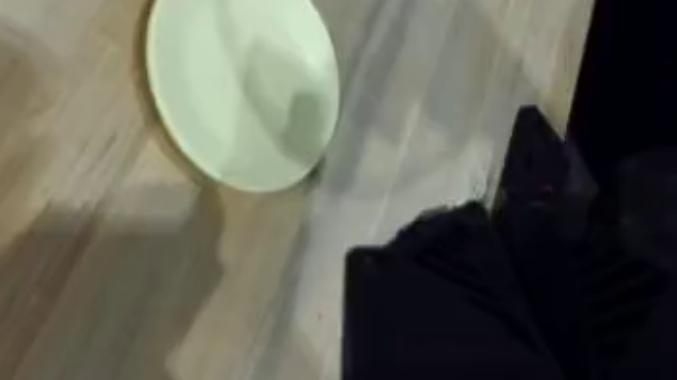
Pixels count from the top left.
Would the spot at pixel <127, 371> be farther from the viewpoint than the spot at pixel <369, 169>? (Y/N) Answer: N
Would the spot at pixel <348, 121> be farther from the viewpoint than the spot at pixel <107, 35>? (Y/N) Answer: Y
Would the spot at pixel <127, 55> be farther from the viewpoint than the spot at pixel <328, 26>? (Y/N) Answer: N
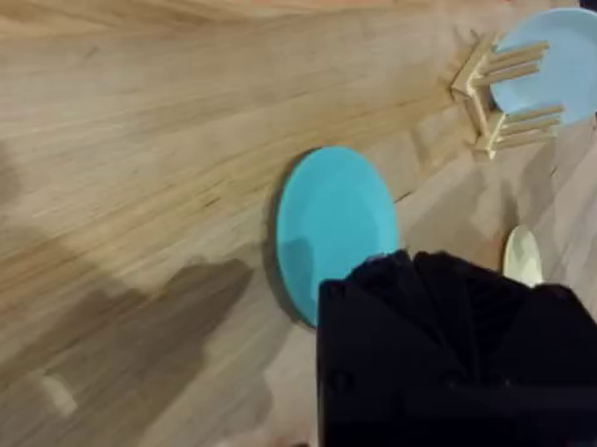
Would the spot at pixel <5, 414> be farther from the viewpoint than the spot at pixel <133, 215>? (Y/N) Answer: N
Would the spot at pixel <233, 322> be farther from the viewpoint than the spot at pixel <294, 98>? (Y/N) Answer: N
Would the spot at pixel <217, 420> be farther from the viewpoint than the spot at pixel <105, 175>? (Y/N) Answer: Y
